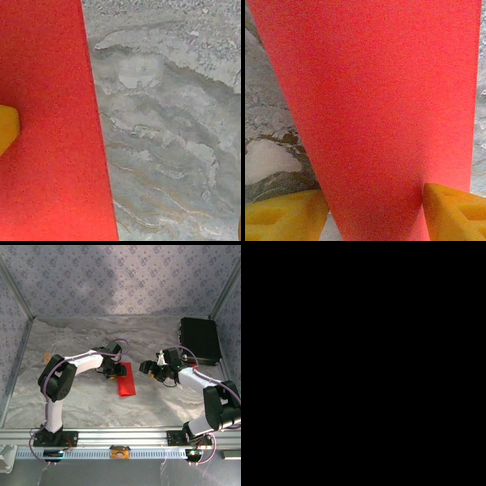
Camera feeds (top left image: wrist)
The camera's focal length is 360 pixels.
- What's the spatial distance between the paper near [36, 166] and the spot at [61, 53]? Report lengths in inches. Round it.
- 3 in
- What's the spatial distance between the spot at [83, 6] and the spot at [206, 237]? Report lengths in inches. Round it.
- 5 in
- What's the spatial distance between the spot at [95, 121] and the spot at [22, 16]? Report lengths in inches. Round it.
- 3 in
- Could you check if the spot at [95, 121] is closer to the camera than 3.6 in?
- Nope
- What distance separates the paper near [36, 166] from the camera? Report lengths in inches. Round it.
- 8 in
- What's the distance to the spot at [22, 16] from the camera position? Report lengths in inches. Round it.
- 8 in
